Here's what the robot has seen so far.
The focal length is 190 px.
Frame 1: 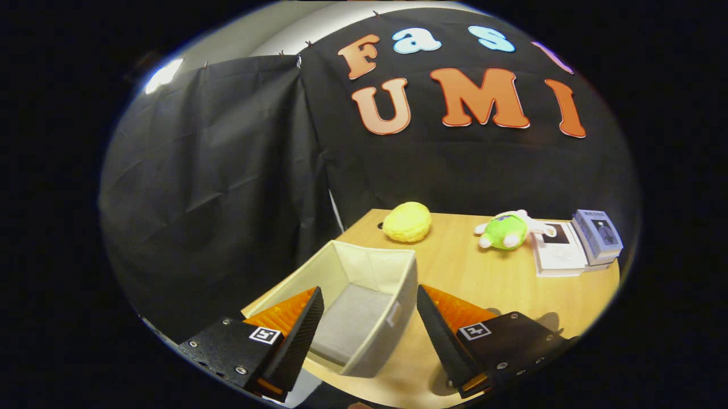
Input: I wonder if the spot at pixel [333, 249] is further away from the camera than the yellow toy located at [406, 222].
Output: No.
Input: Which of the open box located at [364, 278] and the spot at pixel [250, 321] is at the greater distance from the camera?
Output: open box located at [364, 278]
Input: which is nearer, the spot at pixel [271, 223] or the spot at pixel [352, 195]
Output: spot at pixel [271, 223]
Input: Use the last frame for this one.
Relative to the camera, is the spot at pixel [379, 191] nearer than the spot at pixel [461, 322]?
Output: No.
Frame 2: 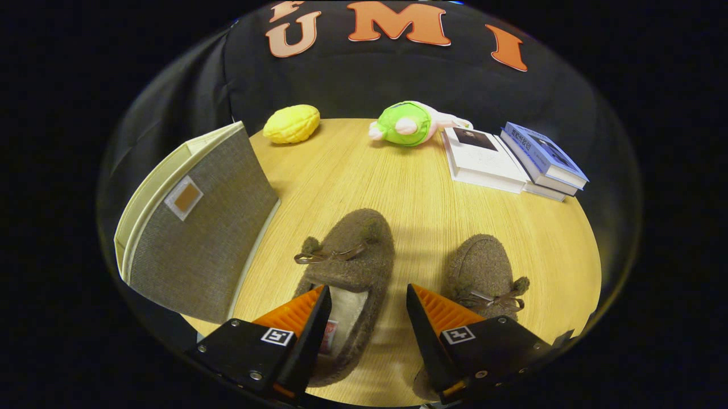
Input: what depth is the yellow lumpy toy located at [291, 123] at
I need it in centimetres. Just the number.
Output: 41.0
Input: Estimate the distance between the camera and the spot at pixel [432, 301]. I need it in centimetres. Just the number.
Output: 11.0
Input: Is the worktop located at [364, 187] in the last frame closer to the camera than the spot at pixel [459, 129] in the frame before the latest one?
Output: Yes.
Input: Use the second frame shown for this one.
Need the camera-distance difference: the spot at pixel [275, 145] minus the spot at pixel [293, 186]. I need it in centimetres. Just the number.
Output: 15.1
